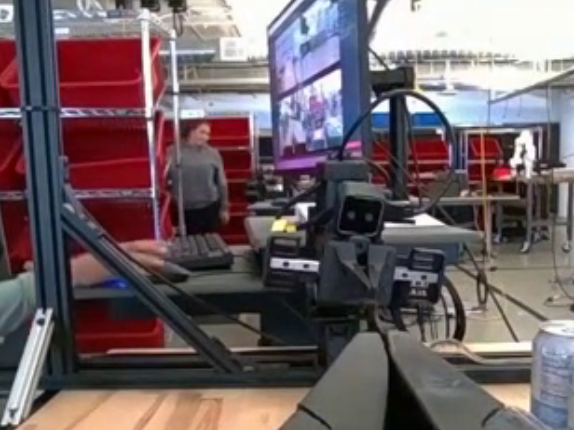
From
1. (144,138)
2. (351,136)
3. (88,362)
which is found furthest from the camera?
(144,138)

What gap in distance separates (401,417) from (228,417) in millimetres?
627

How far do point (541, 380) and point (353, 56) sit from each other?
0.728m

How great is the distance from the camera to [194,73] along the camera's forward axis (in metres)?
5.527

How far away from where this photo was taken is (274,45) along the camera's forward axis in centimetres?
168.5

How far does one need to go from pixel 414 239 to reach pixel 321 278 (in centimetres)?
61.6

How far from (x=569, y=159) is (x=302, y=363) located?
5738 mm

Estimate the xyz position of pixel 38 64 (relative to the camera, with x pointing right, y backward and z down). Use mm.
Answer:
(-297, -756, -180)

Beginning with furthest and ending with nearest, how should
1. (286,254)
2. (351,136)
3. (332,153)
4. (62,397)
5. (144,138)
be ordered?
(144,138)
(332,153)
(351,136)
(62,397)
(286,254)

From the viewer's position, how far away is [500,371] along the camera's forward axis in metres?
0.759

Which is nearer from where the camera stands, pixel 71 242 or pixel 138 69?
pixel 71 242

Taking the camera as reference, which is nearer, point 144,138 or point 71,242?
point 71,242

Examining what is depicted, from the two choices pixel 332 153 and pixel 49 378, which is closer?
pixel 49 378

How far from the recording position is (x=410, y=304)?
618 millimetres

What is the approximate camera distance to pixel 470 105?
19.163 feet

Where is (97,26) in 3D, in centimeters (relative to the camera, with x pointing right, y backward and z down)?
(-80.7, -271.0, -80.5)

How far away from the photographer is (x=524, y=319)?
4162mm

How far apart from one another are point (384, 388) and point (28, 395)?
722 mm

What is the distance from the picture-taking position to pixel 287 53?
1549mm

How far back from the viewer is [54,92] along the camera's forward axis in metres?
0.769

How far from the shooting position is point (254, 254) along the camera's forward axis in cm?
138.9

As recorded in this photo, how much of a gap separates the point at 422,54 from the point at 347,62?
15.546 feet

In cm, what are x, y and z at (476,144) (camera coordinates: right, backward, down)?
(186.2, -588.4, -68.9)
